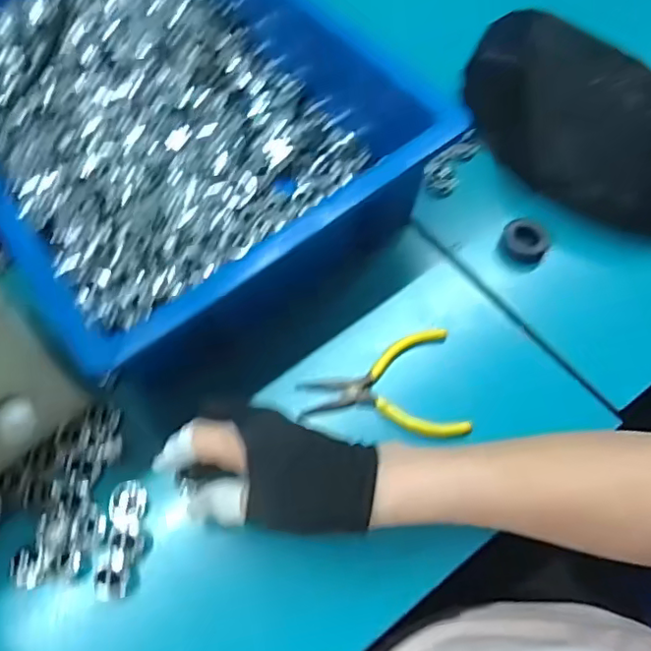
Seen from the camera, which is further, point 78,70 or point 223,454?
point 78,70

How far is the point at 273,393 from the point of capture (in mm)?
450

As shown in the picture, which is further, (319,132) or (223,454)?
(319,132)

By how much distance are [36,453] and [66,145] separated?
0.863 feet

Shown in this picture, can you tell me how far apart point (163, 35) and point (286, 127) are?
157 millimetres

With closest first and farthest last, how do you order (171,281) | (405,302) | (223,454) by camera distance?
1. (223,454)
2. (171,281)
3. (405,302)

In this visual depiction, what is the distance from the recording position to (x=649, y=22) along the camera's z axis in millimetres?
1000

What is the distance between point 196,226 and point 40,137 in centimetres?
16.7

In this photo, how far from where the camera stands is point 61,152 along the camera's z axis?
0.49 metres

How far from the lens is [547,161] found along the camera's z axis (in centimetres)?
52.6

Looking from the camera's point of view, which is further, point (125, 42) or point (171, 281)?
point (125, 42)

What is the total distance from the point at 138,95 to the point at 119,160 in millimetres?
78

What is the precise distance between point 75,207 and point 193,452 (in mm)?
236

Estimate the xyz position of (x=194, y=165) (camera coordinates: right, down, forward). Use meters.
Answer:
(-0.114, -0.137, 0.498)

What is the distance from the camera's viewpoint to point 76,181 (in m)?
0.48

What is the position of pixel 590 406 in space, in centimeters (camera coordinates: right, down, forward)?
(19.1, 5.9, 44.7)

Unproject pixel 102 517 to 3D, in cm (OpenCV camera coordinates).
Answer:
(-15.6, 13.4, 40.1)

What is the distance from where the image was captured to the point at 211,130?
20.60 inches

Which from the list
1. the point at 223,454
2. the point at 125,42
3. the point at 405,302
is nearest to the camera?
the point at 223,454

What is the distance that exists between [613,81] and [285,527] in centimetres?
41.7

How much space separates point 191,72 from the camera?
54.4cm

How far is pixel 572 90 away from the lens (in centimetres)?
50.0

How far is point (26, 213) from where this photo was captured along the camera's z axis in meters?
0.44
